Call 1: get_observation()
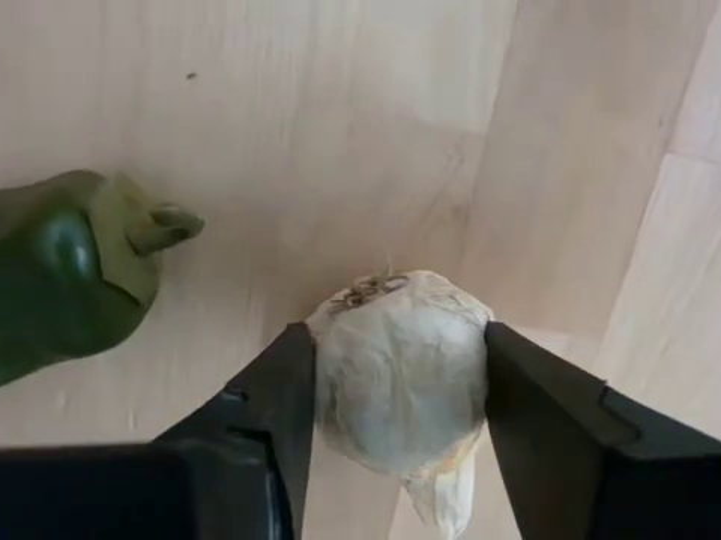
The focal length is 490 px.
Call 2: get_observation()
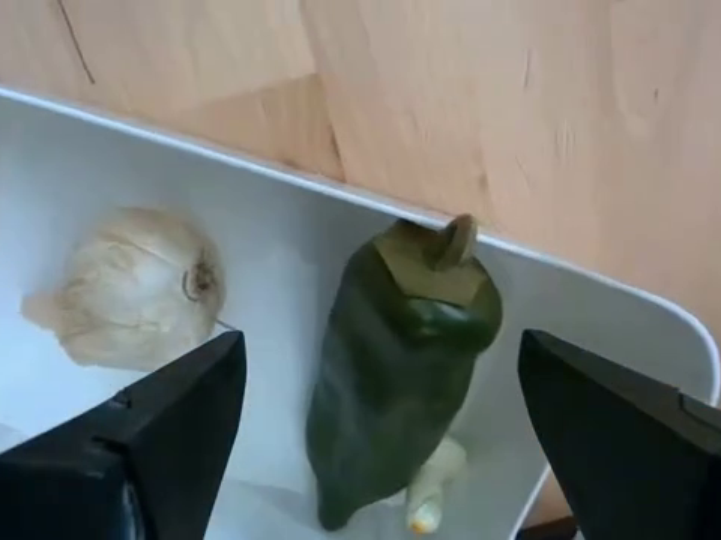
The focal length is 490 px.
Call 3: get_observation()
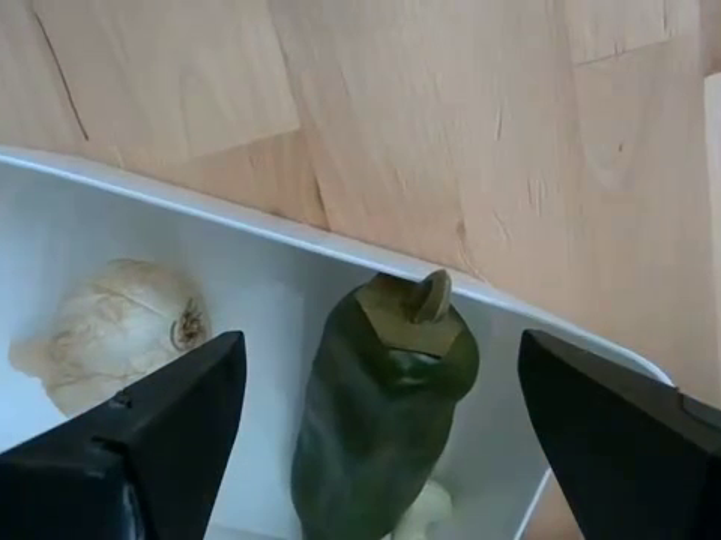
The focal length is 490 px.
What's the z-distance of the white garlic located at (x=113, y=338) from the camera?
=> It's about 11.9 cm away.
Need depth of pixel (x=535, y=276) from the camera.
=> The camera is 18.5 cm from pixel (x=535, y=276).
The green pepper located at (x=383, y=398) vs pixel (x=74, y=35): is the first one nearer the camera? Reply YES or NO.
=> YES.
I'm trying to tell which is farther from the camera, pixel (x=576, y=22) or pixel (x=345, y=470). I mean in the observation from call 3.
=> Pixel (x=576, y=22) is the farther one.
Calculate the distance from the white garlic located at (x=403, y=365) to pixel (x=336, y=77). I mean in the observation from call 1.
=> Close to 6.3 cm.
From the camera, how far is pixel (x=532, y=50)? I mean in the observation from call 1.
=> Depth: 10.9 cm.
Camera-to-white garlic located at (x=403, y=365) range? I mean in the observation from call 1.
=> 9.3 cm from the camera.
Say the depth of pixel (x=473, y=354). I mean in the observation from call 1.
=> Depth: 9.4 cm.
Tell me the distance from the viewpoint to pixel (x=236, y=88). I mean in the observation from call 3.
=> Maybe 15.6 cm.
